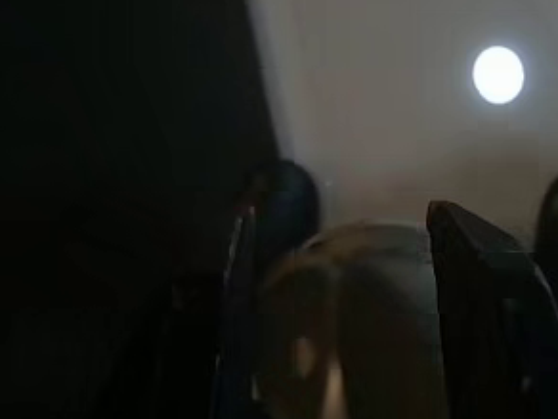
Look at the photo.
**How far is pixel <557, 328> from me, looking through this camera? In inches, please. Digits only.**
3.2

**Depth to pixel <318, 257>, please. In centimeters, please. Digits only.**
34.6

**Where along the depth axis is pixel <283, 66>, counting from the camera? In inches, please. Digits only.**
24.1

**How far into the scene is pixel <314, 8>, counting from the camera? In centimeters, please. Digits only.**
61.1

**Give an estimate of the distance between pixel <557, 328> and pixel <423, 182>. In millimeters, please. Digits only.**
569

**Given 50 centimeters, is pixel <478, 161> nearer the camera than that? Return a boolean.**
False

